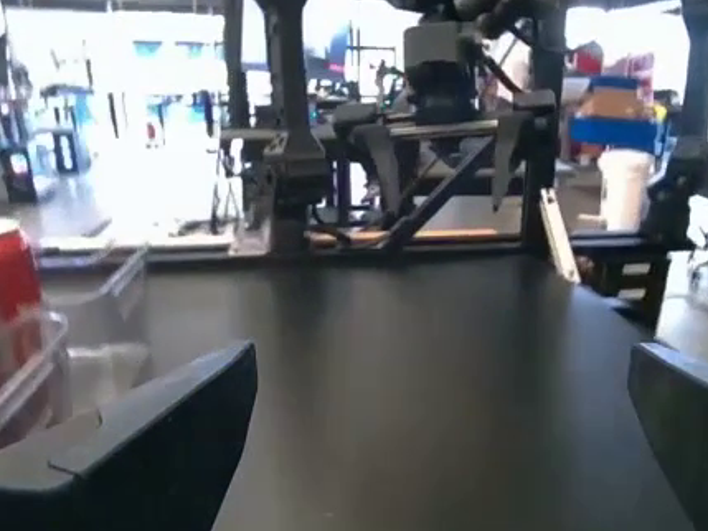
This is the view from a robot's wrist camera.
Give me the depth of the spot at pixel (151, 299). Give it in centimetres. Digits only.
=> 59.6
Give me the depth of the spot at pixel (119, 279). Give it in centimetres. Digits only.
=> 42.1
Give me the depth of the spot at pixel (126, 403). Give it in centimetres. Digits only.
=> 7.9
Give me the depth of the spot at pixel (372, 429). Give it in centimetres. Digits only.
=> 37.3
